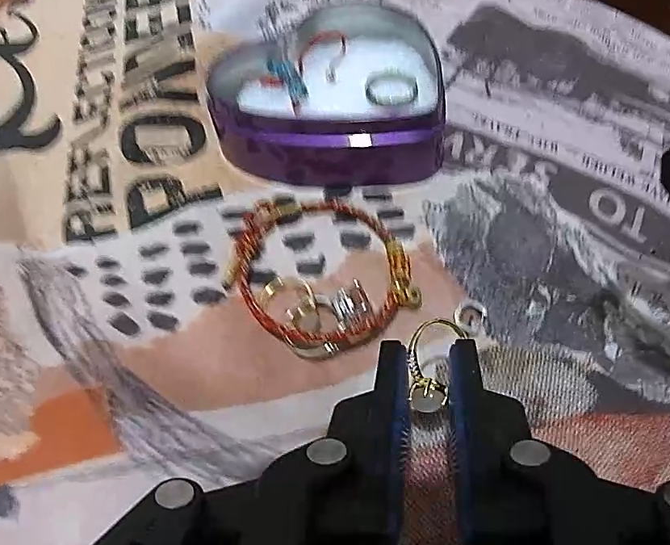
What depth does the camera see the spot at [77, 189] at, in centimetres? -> 19.3 cm
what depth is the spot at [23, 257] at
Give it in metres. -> 0.167 m
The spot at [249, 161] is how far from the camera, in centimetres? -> 19.7 cm
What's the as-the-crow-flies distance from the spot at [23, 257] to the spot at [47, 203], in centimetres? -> 3.2 cm
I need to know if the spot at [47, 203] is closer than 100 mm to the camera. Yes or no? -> no
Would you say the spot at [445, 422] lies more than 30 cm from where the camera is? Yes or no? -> no
